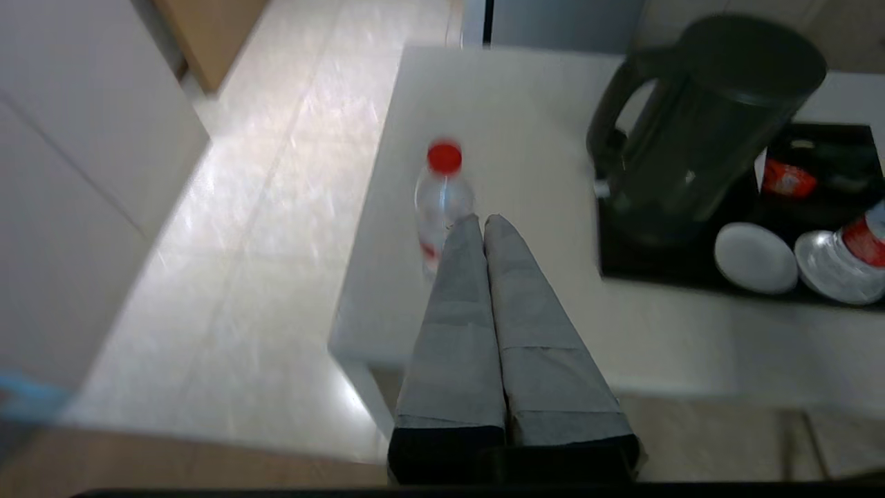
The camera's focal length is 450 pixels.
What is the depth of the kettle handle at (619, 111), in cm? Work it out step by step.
Physical span ≈ 13.1 cm
Edges: (593, 160), (655, 49)
Span in pixels = √((655 - 593)² + (160 - 49)²) = 127 px
Depth = focal length · physical span / span in pixels = 450 · 13.1 / 127 = 46.4 cm
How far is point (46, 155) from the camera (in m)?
1.165
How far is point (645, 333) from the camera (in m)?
0.541
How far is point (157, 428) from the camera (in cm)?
127.2
